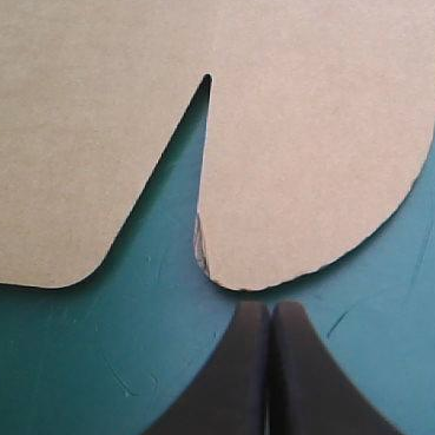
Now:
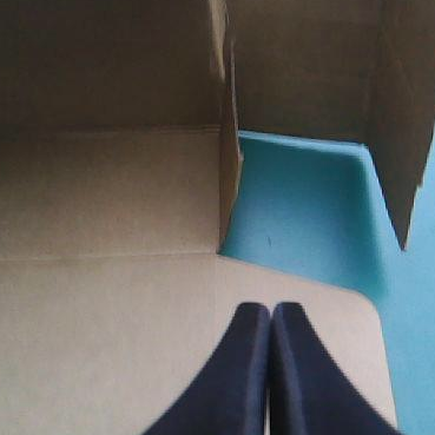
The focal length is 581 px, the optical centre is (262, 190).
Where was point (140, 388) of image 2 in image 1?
[245, 132]
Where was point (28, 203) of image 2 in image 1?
out of view
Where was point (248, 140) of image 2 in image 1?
out of view
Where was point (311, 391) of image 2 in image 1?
on the gripper
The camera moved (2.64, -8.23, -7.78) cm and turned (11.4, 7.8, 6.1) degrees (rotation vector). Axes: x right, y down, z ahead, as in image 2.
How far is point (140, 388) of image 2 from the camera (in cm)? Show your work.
Same point in image 1: (245, 132)
Lens distortion: small
Without the rotation = (245, 132) rotated by (-11.4, -7.8, -6.1) degrees = (165, 254)
Parallax in y = 254 - 388 = -134 px
Pixels from centre = 254 - 190 = 64 px
Depth = (focal length * move down - pixels from centre * move ahead) / parallax = (581 * (-8.23) - 64 * (-7.78)) / (-134) = (-4781.63 - (-497.92)) / (-134) = -4283.71 / (-134) = 32.0 cm
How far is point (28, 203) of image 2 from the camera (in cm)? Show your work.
Same point in image 1: out of view, so can't triangulate
Depth by eye ≈ 38.7 cm
